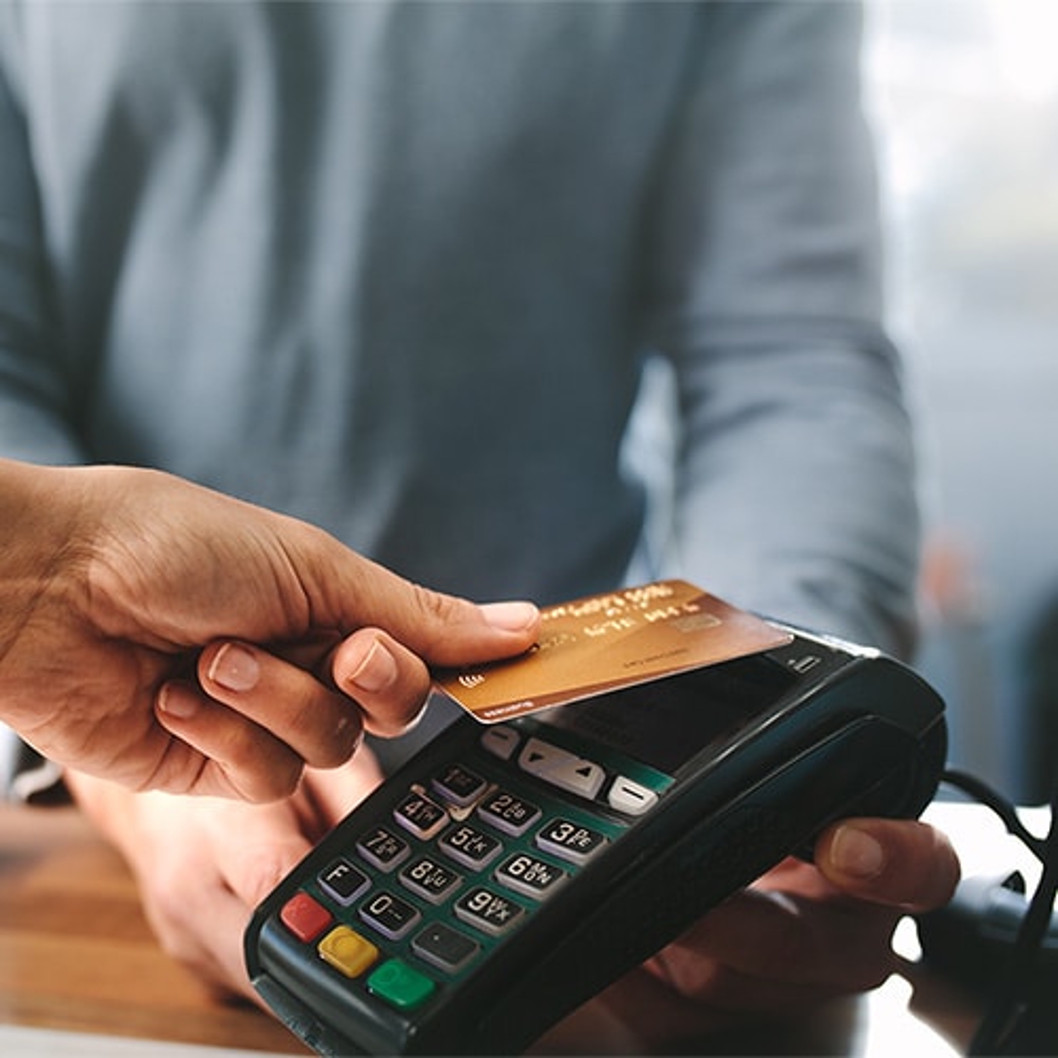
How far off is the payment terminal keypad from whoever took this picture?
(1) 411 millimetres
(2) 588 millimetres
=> 1
